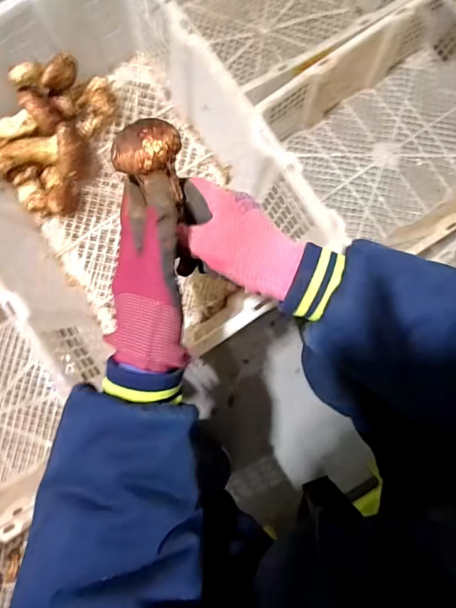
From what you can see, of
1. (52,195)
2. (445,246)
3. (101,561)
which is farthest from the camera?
(445,246)

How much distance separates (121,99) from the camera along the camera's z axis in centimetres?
60.2

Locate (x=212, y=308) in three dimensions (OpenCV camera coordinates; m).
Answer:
(-0.025, 0.004, 0.601)

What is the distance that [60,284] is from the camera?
22.14 inches

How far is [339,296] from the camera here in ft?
0.968

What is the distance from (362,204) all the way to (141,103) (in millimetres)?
464

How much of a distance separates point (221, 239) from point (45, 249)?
1.312ft

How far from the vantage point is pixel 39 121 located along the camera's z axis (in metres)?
0.524

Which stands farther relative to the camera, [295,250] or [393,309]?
[295,250]

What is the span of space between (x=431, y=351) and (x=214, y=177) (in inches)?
16.82

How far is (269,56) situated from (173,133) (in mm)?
655

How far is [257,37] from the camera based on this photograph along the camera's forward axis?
32.26 inches

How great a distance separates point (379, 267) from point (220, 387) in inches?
22.23

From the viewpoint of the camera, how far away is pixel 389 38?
27.49 inches

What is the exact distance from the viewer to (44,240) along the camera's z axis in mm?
603

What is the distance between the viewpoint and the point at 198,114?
55.6 cm

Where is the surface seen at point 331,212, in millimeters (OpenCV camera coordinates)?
(167, -151, 651)

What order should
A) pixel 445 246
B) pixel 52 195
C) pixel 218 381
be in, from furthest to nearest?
pixel 218 381
pixel 445 246
pixel 52 195

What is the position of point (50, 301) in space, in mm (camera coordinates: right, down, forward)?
(-226, -5, 501)

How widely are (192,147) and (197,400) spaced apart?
467mm

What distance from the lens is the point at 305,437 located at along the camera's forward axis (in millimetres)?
805

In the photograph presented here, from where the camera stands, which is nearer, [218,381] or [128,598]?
[128,598]

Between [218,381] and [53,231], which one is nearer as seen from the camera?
[53,231]
